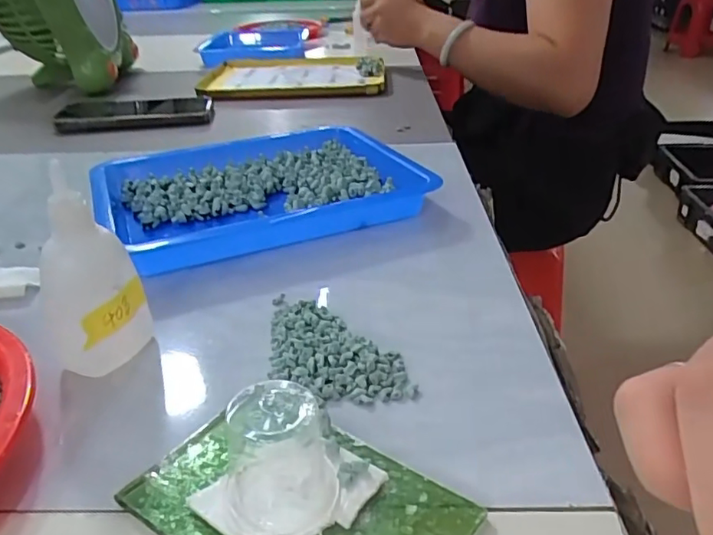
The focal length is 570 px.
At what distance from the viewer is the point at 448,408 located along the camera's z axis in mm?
232

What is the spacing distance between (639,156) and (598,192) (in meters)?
0.092

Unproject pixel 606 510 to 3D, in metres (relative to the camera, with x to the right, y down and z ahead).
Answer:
(0.082, 0.079, 0.187)

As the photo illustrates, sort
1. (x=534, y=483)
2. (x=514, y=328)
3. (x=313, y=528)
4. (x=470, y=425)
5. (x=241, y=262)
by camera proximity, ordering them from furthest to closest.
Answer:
(x=241, y=262)
(x=514, y=328)
(x=470, y=425)
(x=534, y=483)
(x=313, y=528)

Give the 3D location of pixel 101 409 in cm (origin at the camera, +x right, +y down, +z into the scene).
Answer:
(-10.5, 5.9, 23.5)

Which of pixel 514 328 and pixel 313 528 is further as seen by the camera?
pixel 514 328

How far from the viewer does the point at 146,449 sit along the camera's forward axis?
0.217 meters

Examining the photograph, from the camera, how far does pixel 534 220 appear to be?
1012 millimetres

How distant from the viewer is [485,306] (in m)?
0.292

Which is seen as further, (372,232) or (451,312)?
(372,232)

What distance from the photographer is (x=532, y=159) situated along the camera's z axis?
3.118 ft

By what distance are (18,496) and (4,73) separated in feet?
2.812

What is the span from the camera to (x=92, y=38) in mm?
722

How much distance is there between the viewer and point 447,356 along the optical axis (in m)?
0.259

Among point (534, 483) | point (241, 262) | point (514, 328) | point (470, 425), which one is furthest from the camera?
point (241, 262)

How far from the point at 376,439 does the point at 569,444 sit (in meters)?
0.071

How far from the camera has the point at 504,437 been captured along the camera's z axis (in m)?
0.217

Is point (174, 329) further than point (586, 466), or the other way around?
point (174, 329)

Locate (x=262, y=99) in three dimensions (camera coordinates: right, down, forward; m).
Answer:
(-0.113, -0.202, 0.687)

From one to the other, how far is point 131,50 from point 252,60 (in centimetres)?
18.0

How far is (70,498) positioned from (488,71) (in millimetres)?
685

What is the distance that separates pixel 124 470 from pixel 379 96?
1.917 feet

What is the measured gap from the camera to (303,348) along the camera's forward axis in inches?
10.01
